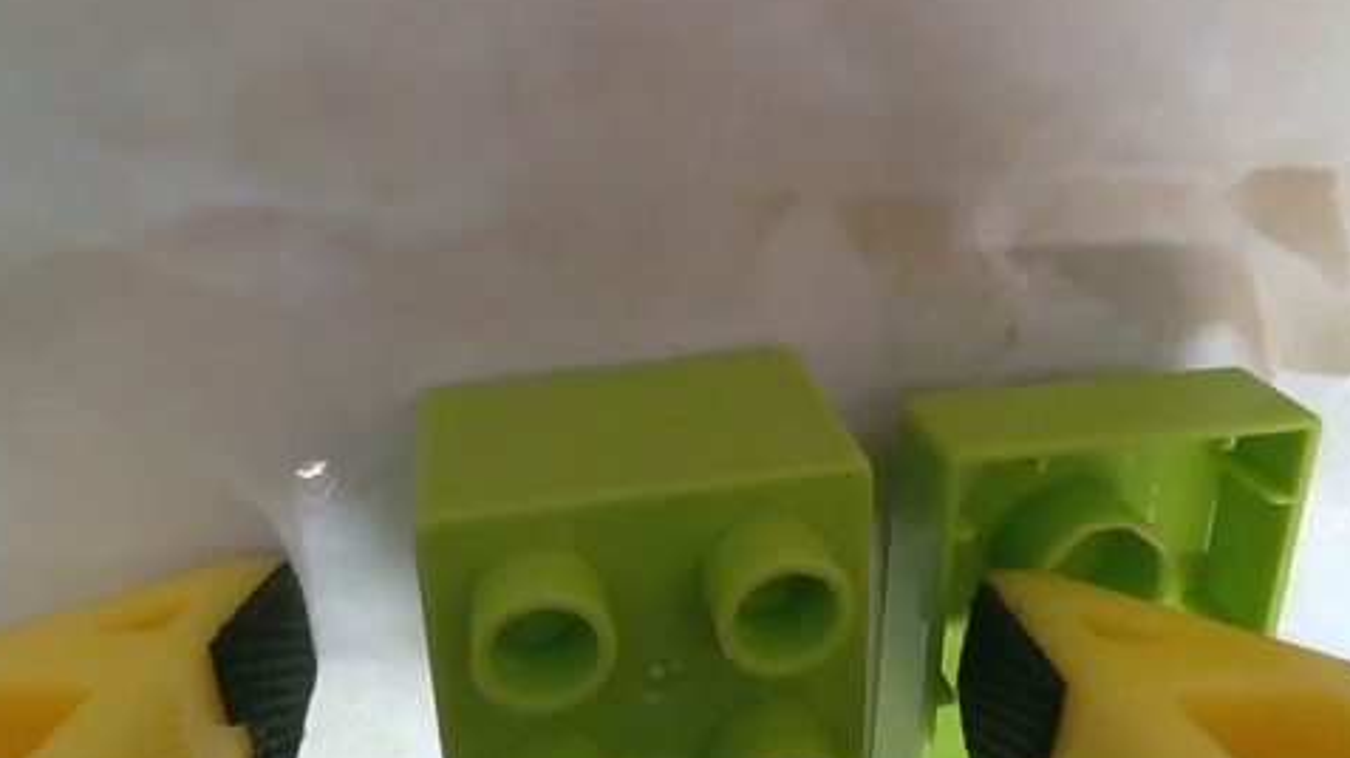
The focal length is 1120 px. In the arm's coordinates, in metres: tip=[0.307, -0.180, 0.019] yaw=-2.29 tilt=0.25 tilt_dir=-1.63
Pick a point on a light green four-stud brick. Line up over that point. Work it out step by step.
Light green four-stud brick: at (643, 617)
Spot straight below the gripper: (633, 621)
Error right in the picture ≈ -0.002 m
Error up in the picture ≈ 0.013 m
Picture right, in the arm's axes = (cos(yaw), sin(yaw)) = (cos(-2.29), sin(-2.29)) = (-0.659, -0.752)
Picture up, in the arm's axes = (-sin(yaw), cos(yaw)) = (0.752, -0.659)
Move = error right × picture right + error up × picture up = -0.002 × (-0.659, -0.752) + 0.013 × (0.752, -0.659) = (0.011, -0.007) m
Goal = tip + move = (0.307, -0.180) + (0.011, -0.007) = (0.318, -0.187) m
Distance to move = √(0.011² + (-0.007)²) = 0.013 m
Lined up already (within 0.02 m)? 0.013 < 0.02, so yes
